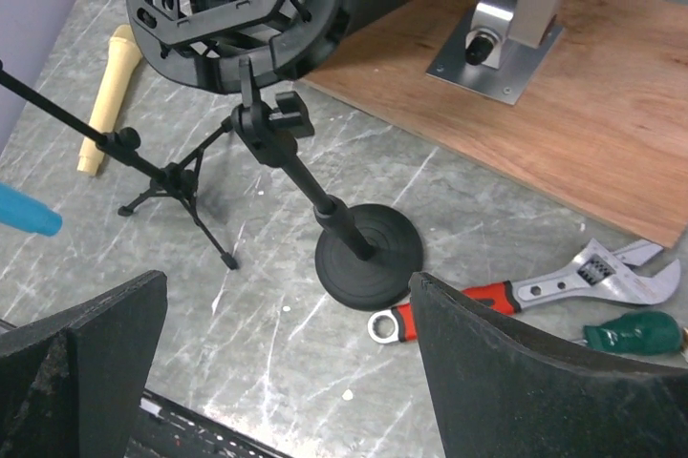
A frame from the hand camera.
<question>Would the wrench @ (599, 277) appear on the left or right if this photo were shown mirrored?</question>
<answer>left</answer>
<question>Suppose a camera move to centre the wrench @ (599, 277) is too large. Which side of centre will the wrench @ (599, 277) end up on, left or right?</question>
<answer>left</answer>
